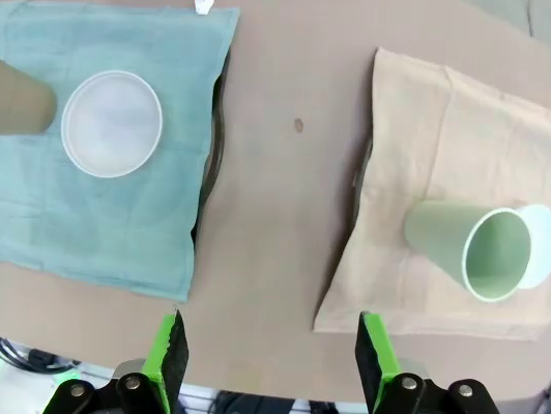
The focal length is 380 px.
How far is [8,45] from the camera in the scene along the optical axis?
0.38 meters

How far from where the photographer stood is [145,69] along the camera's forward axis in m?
0.41

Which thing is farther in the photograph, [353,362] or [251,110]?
[353,362]

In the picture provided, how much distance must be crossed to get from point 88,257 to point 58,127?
166 millimetres

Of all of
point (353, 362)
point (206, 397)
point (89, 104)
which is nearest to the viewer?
point (89, 104)

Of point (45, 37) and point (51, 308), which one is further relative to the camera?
point (51, 308)

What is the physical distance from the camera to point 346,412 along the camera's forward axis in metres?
0.65

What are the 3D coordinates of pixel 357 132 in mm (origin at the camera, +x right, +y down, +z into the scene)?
(100, -91, 444)

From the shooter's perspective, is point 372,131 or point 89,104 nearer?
point 89,104

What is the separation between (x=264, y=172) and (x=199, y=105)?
10.9 centimetres

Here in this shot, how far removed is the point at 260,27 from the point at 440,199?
1.017ft

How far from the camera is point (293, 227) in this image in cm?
45.1

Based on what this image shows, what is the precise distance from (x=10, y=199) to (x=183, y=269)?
25.3 centimetres

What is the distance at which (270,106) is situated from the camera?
432 millimetres

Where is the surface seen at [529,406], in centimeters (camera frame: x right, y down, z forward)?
(150.4, 112.9, 161.6)

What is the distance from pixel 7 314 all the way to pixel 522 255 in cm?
64.8

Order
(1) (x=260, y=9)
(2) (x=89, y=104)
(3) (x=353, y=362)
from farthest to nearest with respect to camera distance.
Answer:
(3) (x=353, y=362)
(1) (x=260, y=9)
(2) (x=89, y=104)

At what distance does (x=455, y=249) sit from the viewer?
1.031 ft

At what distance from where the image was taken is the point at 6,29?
369mm

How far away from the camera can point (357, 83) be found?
43.7 centimetres

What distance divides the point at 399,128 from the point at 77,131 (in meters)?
0.37

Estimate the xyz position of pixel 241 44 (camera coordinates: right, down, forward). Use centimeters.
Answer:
(-3.9, -19.4, 41.9)

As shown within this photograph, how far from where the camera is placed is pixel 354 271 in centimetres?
43.7
